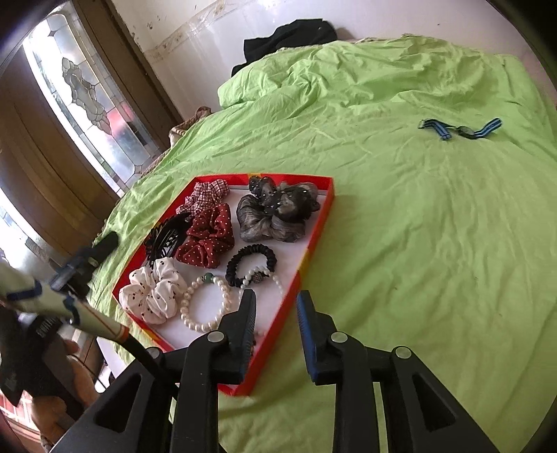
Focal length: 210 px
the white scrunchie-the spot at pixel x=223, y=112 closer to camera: The white scrunchie
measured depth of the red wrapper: Not in frame
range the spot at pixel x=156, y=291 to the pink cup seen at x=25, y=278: Not visible
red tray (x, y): x=315, y=228
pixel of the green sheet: x=418, y=244
